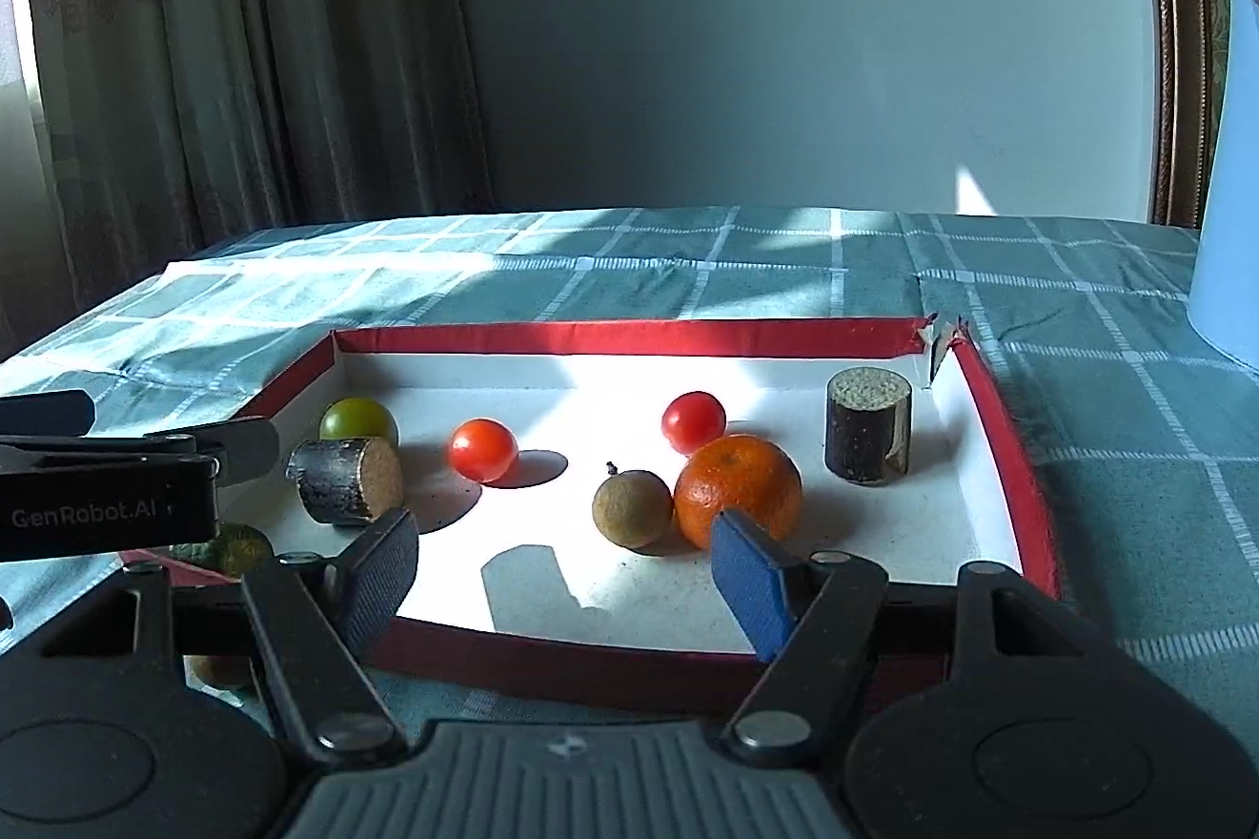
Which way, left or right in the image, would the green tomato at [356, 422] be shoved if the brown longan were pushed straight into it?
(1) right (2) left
(2) left
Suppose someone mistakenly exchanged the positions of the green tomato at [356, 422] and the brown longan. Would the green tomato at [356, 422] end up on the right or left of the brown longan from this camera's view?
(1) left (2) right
(2) right
